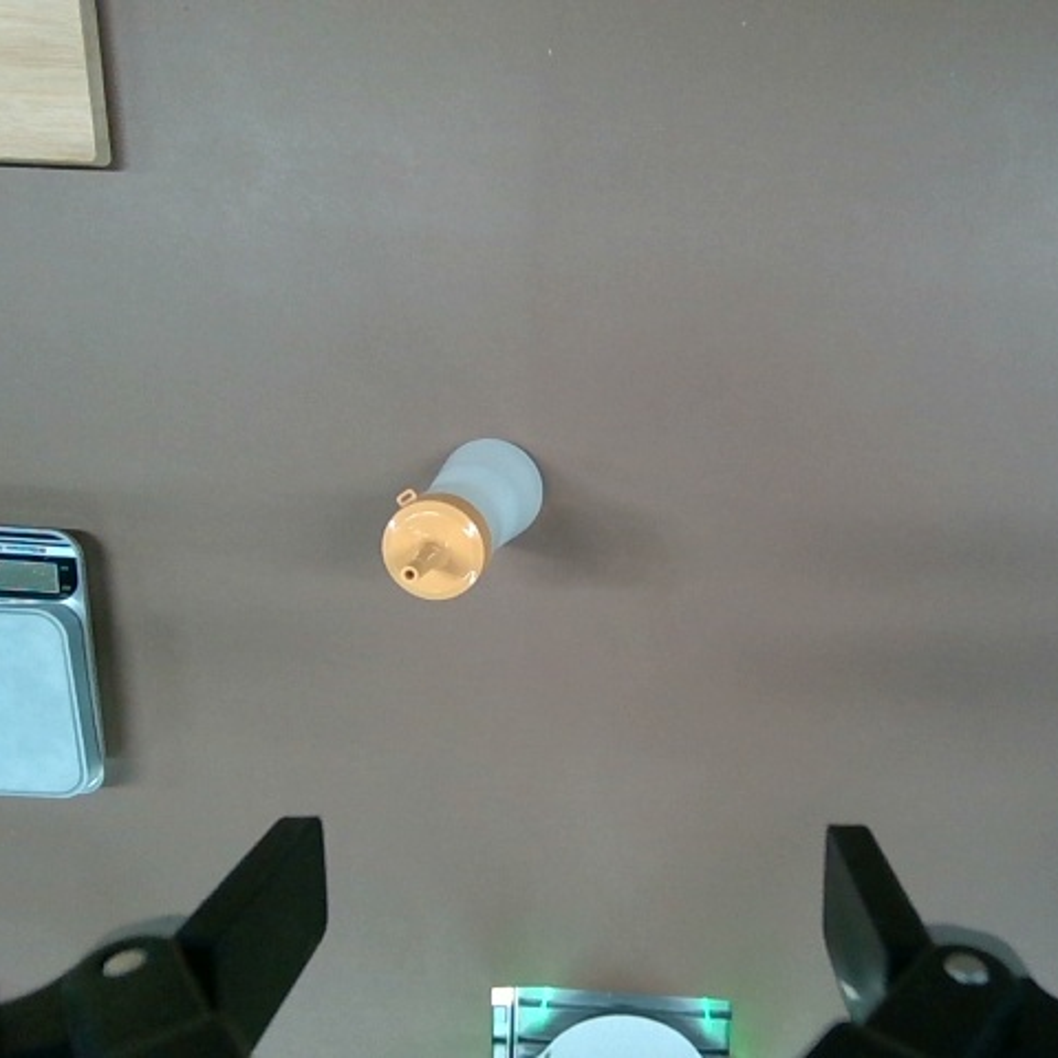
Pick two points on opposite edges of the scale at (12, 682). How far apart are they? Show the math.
Actual size ≈ 19.8 cm
Edges: (15, 527), (15, 794)
Size in pixels = 794 - 527 = 267 px
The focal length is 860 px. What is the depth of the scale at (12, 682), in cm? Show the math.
Distance = focal length × actual size / size in pixels = 860 × 19.8 / 267 = 63.8 cm
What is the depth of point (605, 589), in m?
0.603
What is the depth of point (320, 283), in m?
0.555
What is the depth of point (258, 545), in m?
0.602
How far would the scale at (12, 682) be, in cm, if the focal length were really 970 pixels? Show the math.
Distance = focal length × actual size / size in pixels = 970 × 19.8 / 267 = 71.9 cm
